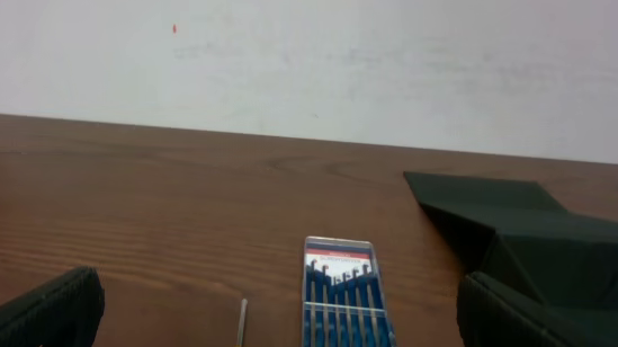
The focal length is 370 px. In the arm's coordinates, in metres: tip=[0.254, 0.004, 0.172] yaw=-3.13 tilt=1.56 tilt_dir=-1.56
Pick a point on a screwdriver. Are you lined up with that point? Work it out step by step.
Screwdriver: at (240, 344)
Spot straight below the gripper: below the image
Offset right in the image ≈ -0.020 m
Offset up in the image ≈ 0.116 m
Image right, in the arm's axes = (cos(yaw), sin(yaw)) = (cos(-3.13), sin(-3.13)) = (-1.000, -0.012)
Image up, in the arm's axes = (-sin(yaw), cos(yaw)) = (0.012, -1.000)
Move = offset right × image right + offset up × image up = -0.020 × (-1.000, -0.012) + 0.116 × (0.012, -1.000) = (0.021, -0.116) m
New position = tip + move = (0.254, 0.004) + (0.021, -0.116) = (0.275, -0.112) m
Distance to move = √(0.021² + (-0.116)²) = 0.118 m
Lined up (within 0.02 m)? 0.118 ≥ 0.02, so no
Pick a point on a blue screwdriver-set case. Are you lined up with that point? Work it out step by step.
Blue screwdriver-set case: at (348, 330)
Spot straight below the gripper: below the image
Offset right in the image ≈ 0.062 m
Offset up in the image ≈ 0.122 m
Image right, in the arm's axes = (cos(yaw), sin(yaw)) = (cos(-3.13), sin(-3.13)) = (-1.000, -0.012)
Image up, in the arm's axes = (-sin(yaw), cos(yaw)) = (0.012, -1.000)
Move = offset right × image right + offset up × image up = 0.062 × (-1.000, -0.012) + 0.122 × (0.012, -1.000) = (-0.061, -0.123) m
New position = tip + move = (0.254, 0.004) + (-0.061, -0.123) = (0.193, -0.119) m
Distance to move = √((-0.061)² + (-0.123)²) = 0.137 m
Lined up (within 0.02 m)? 0.137 ≥ 0.02, so no
